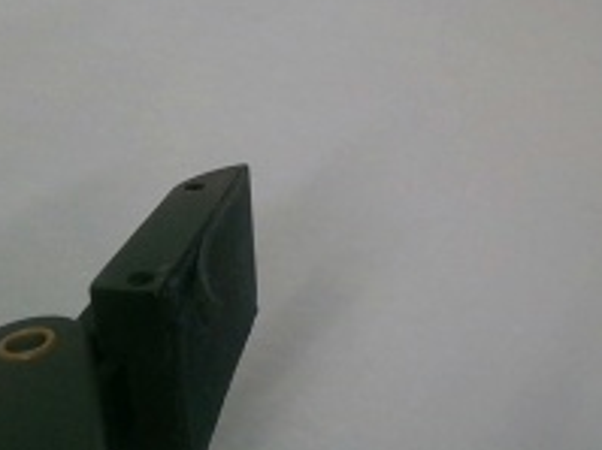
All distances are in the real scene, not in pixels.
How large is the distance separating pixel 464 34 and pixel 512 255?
80mm

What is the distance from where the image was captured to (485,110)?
198 millimetres

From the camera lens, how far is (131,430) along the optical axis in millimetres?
77

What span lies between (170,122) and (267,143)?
0.03 meters

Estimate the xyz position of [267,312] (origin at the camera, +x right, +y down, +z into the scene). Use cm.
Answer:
(-0.7, 2.0, 15.2)

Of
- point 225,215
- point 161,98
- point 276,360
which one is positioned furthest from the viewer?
point 161,98

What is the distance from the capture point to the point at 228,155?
168mm

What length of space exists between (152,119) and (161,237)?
0.09 meters

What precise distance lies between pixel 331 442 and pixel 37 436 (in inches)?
3.63

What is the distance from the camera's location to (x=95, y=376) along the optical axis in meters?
0.07

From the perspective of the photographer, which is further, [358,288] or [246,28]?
[246,28]

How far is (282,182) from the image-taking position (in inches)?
6.61

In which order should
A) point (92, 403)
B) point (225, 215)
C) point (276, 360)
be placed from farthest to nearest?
point (276, 360) → point (225, 215) → point (92, 403)

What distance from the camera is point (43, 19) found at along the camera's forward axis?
17.1cm

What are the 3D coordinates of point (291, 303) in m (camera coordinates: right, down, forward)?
(-0.002, 0.018, 0.154)

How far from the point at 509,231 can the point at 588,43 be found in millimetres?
95

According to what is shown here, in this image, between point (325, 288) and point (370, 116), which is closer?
point (325, 288)

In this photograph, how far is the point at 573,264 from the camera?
180 mm

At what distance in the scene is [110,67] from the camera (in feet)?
0.56

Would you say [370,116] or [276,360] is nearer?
[276,360]

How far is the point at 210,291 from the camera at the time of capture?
0.281 feet

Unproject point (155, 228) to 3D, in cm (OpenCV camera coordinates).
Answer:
(-1.8, 0.0, 8.6)

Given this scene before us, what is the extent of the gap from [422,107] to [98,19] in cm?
9.2
